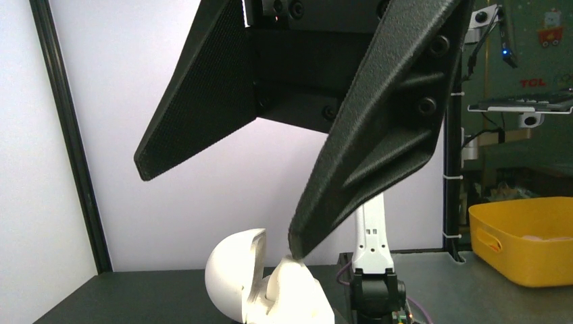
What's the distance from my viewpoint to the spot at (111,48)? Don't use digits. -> Seventy-seven centimetres.
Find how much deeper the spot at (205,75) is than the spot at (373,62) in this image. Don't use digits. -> Four centimetres.
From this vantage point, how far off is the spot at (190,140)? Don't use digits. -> Thirteen centimetres.
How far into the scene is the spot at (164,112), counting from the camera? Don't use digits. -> Eleven centimetres.
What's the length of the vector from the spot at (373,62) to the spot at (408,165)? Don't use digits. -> Five centimetres.
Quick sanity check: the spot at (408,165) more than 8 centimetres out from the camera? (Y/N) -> Y.
